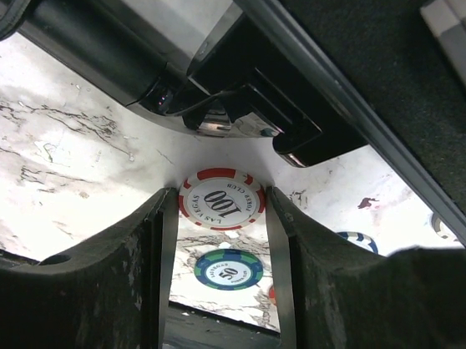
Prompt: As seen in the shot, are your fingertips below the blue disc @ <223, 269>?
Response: No.

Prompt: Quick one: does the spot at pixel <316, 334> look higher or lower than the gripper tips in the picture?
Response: Lower.

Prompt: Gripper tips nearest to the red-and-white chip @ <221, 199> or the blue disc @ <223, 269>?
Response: The red-and-white chip.

